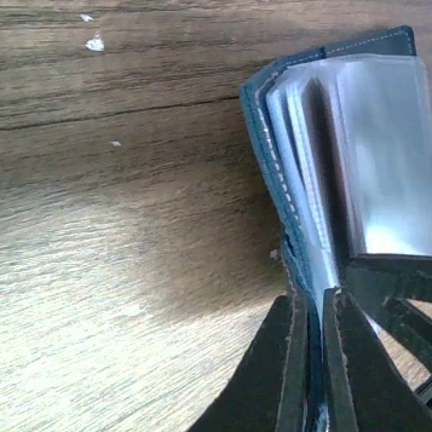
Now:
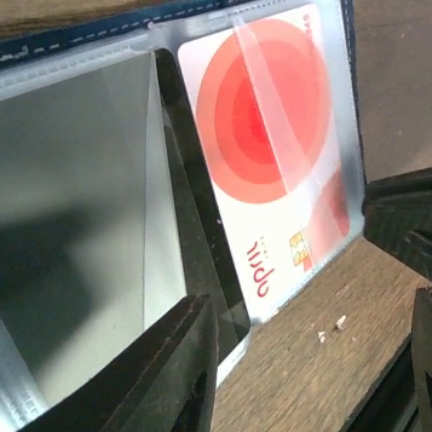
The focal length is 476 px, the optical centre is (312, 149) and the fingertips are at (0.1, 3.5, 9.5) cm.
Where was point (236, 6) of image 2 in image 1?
[333, 56]
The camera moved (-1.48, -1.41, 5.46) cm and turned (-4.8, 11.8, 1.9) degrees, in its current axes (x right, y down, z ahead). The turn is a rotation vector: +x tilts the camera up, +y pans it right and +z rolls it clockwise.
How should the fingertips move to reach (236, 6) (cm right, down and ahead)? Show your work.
Same point in image 1: (333, 56)
Lens distortion: small
Corrected for the turn = (333, 56) rotated by (4.8, -11.8, -1.9) degrees = (230, 13)
Shift in y = 13 − 6 = 7 px, too small to triangulate
Depth by eye ≈ 12.7 cm
Right of the camera = (x − centre x) × depth ÷ focal length = (236 − 312) × 12.7 ÷ 476 = -2.0 cm
Down from the camera = (y − centre y) × depth ÷ focal length = (6 − 149) × 12.7 ÷ 476 = -3.8 cm
From the fingertips = (right, down, depth) − fingertips = (-2.0, -3.8, 12.7) − (0.1, 3.5, 9.5) = (-2.1, -7.3, 3.2) cm
Would closing now pinch that exact spot? no
